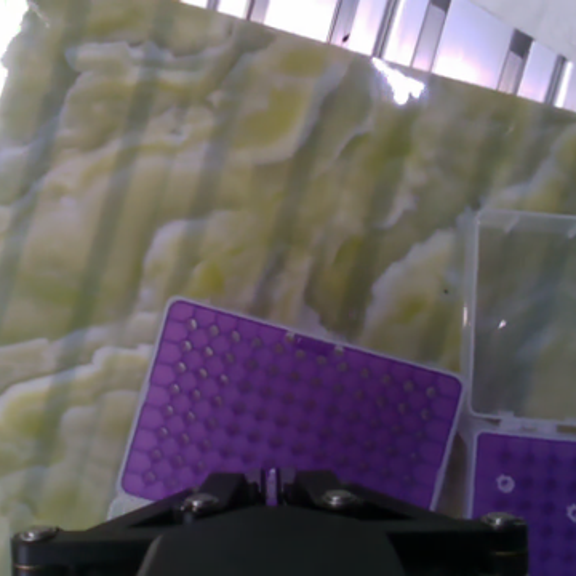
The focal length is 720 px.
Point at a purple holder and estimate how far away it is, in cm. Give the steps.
Position in the image: (269, 399)
Edges: (144, 394), (442, 475)
Size in the image = √((442 - 144)² + (475 - 394)²) = 309 px
Actual size ≈ 12.2 cm
Distance from the camera = focal length · actual size / size in the image = 720 · 12.2 / 309 = 28.4 cm
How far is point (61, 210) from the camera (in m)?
0.337
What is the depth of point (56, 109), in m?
0.337
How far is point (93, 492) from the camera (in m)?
0.335
